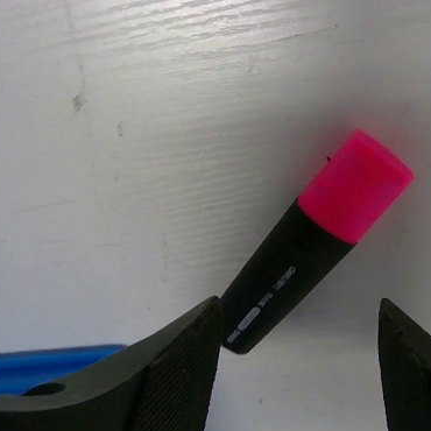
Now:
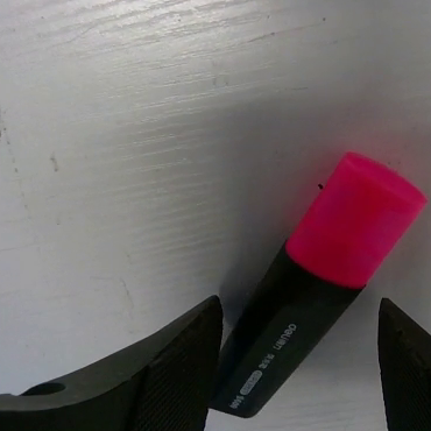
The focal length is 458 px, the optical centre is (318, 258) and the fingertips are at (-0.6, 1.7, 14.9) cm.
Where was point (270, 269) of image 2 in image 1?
[283, 218]
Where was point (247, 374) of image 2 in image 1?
[246, 310]
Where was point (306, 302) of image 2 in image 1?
[311, 251]
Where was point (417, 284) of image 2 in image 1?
[405, 251]
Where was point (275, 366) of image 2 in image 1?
[273, 305]
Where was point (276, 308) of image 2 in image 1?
[282, 250]
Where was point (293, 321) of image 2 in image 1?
[294, 264]
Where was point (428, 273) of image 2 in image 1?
[414, 240]
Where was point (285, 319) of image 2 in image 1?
[288, 262]
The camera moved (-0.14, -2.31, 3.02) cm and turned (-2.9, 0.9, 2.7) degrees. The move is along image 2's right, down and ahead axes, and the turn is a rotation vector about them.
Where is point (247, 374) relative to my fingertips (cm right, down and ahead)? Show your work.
Match in image 1: (246, 310)
Lens distortion: small
With the camera's turn undone = (246, 310) rotated by (2.9, -0.9, -2.7) degrees = (241, 290)
Parallax in y = 290 - 374 = -84 px
Pixels from centre = 290 - 258 = 32 px
Depth = (focal length × move down - pixels from centre × move ahead) / parallax = (458 × (-2.31) - 32 × 3.02) / (-84) = (-1057.98 - 96.64) / (-84) = -1154.62 / (-84) = 13.7 cm
Right of the camera = (x - centre x) × depth / focal length = (247 - 318) × 13.7 / 458 = -2.1 cm
Down from the camera = (y - centre y) × depth / focal length = (374 - 258) × 13.7 / 458 = 3.5 cm
From the fingertips = (right, down, depth) - fingertips = (-2.1, 3.5, 13.7) - (-0.6, 1.7, 14.9) = (-1.5, 1.8, -1.2) cm
Between the fingers? yes
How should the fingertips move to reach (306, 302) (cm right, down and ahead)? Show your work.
Match in image 1: (311, 251)
Lens distortion: small
With the camera's turn undone = (311, 251) rotated by (2.9, -0.9, -2.7) degrees = (303, 228)
Parallax in y = 228 - 302 = -74 px
Pixels from centre = 228 - 258 = -30 px
Depth = (focal length × move down - pixels from centre × move ahead) / parallax = (458 × (-2.31) - (-30) × 3.02) / (-74) = (-1057.98 - (-90.6)) / (-74) = -967.38 / (-74) = 13.1 cm
Right of the camera = (x - centre x) × depth / focal length = (306 - 318) × 13.1 / 458 = -0.3 cm
Down from the camera = (y - centre y) × depth / focal length = (302 - 258) × 13.1 / 458 = 1.3 cm
From the fingertips = (right, down, depth) - fingertips = (-0.3, 1.3, 13.1) - (-0.6, 1.7, 14.9) = (0.3, -0.4, -1.8) cm
Between the fingers? maybe
